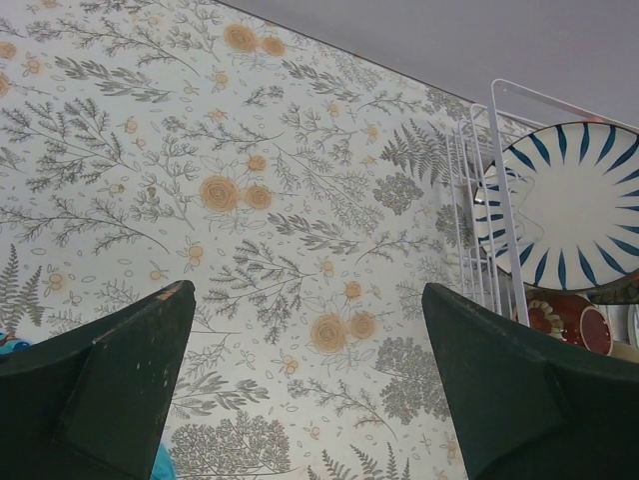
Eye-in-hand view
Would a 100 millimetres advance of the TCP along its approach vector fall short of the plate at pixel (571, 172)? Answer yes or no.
yes
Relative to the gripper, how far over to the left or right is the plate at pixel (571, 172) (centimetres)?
right 30.6
